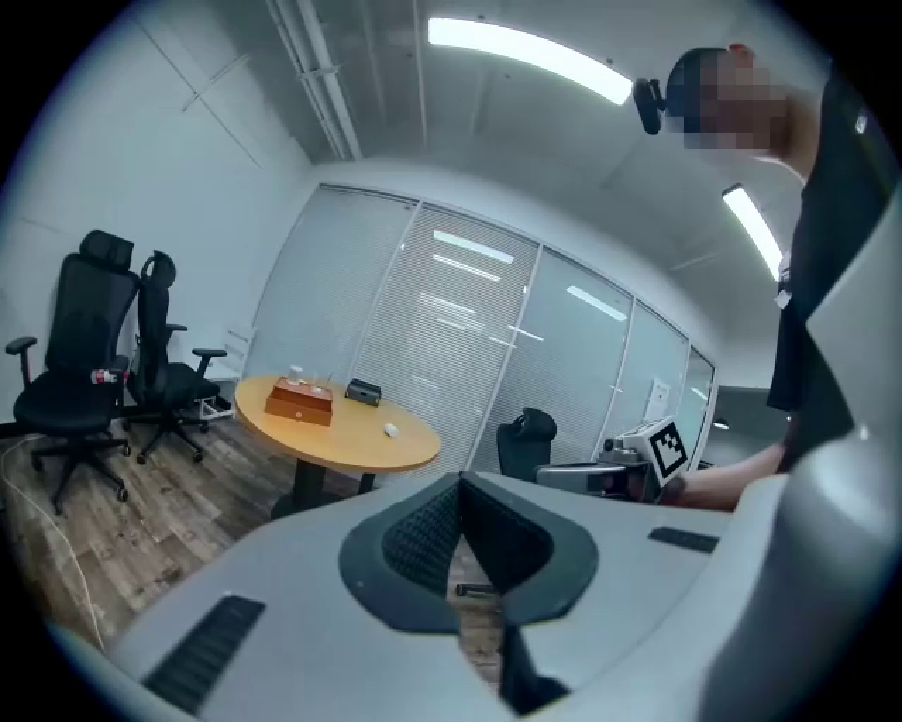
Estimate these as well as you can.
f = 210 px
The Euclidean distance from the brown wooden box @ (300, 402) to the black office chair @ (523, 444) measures 1052 mm.
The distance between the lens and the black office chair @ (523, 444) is 1028 mm.
